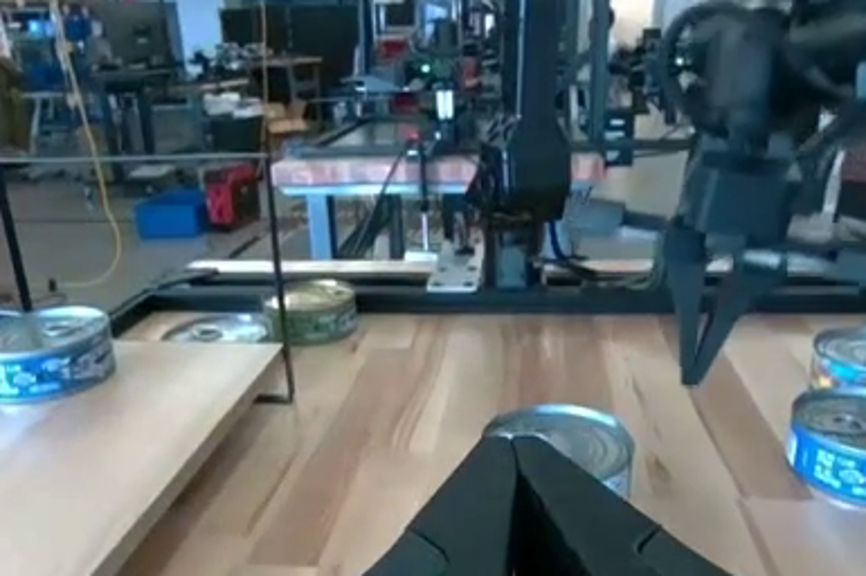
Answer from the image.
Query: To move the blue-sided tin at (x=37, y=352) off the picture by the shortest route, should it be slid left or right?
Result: Left.
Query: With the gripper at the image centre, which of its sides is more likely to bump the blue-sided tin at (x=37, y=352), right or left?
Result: Left.
